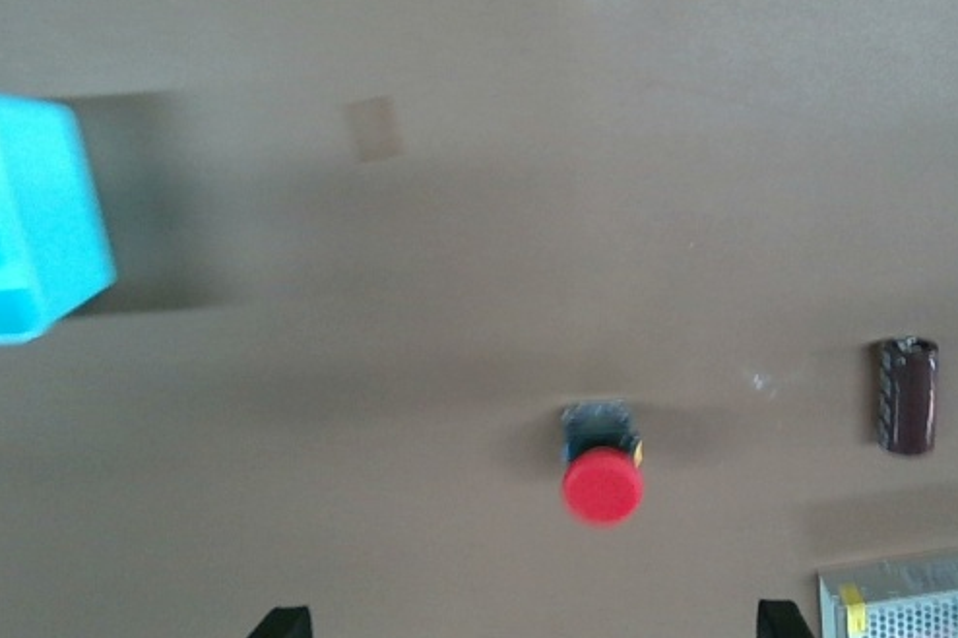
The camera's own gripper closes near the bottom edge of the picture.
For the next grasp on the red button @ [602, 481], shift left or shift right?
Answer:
Right
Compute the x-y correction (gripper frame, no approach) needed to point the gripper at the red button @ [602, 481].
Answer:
Right by 1.7 centimeters, then down by 2.8 centimeters
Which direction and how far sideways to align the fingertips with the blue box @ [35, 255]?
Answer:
Left by 23.9 centimeters
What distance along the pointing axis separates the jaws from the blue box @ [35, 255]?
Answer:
18.0 centimeters
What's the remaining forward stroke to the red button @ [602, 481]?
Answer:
20.6 centimeters
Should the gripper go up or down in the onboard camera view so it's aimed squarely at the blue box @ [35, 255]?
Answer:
Up
